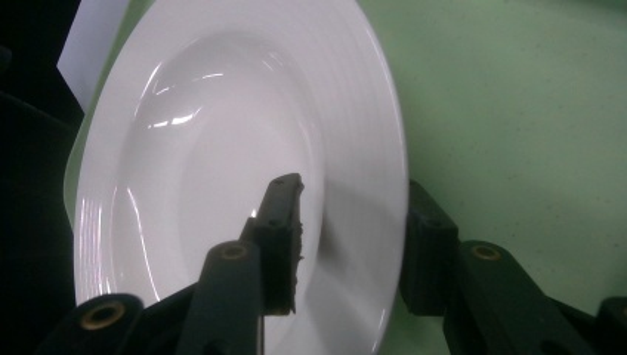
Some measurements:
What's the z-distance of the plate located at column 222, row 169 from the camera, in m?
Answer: Depth: 0.171 metres.
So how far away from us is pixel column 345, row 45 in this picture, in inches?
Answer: The camera is 3.3 inches from pixel column 345, row 45.
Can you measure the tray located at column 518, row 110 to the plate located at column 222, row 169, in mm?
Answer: About 134 millimetres.
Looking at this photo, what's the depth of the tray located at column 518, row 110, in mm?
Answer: Maybe 97 millimetres.
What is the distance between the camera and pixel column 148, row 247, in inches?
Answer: Approximately 7.4 inches.
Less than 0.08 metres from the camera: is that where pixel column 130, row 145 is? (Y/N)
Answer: N
